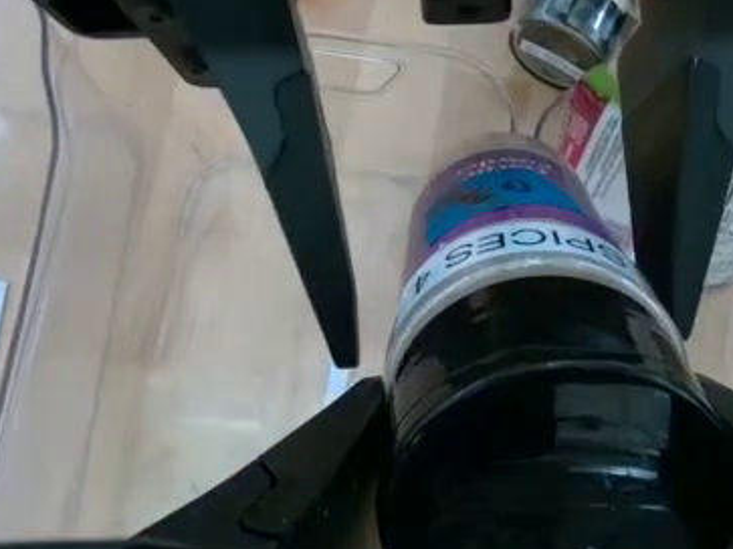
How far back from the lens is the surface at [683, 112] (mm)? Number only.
113

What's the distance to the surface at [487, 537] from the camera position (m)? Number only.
0.077

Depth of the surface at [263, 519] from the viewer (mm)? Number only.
63

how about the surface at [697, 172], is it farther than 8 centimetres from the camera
Yes

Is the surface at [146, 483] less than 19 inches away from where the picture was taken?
Yes

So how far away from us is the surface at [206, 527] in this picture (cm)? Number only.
6.3

